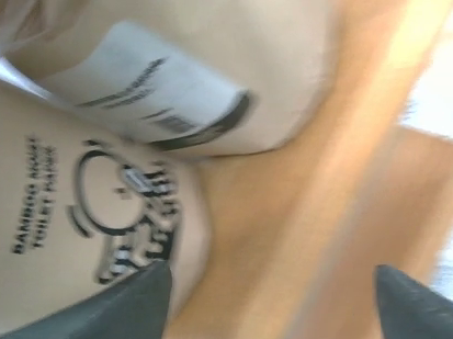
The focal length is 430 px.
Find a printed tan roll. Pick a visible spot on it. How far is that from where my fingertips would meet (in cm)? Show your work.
Where the fingertips would meet: at (271, 273), depth ≈ 14.9 cm
Printed tan roll: at (194, 53), depth ≈ 14.9 cm
Forward = object depth - fingertip depth = 14.9 - 14.9 = 0.0 cm
Right of the fingertips ≈ -2.7 cm
Down from the fingertips ≈ -7.7 cm
Straight-line distance = √(forward² + right² + down²) = √(0.0² + (-2.7)² + (-7.7)²) = 8.2 cm
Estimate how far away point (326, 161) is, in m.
0.20
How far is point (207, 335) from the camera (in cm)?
20.9
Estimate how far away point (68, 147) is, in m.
0.16
